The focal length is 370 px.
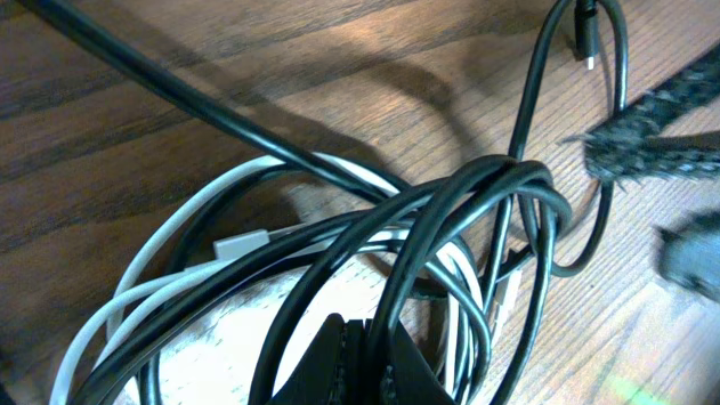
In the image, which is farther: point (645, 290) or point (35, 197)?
point (645, 290)

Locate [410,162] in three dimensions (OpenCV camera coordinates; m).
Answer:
(0.017, -0.013, 0.124)

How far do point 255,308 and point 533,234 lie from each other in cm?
10.5

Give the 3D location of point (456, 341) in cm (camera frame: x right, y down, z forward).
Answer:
(3.4, 4.8, 12.8)

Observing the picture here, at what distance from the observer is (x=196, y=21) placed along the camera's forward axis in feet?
0.291

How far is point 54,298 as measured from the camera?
0.279 ft

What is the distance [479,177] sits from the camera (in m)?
0.090

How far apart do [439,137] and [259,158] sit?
0.206 feet

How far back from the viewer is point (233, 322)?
0.104 meters

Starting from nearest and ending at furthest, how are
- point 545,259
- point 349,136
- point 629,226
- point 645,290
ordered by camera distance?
point 349,136 → point 545,259 → point 629,226 → point 645,290

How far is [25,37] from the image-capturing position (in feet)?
0.247

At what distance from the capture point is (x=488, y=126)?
138mm

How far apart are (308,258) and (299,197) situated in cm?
2.0

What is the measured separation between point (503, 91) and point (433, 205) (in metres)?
0.079

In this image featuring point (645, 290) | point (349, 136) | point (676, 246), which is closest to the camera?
point (676, 246)

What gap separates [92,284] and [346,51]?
89 mm

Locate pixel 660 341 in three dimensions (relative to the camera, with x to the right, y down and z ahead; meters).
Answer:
(0.200, 0.093, 0.243)

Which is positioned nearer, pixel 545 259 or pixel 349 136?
pixel 349 136

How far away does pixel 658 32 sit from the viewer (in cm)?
17.9

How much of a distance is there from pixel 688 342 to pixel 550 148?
0.757 ft

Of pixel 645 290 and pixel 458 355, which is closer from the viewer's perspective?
pixel 458 355

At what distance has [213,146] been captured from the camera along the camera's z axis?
0.095 m

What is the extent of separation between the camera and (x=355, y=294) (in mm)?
123
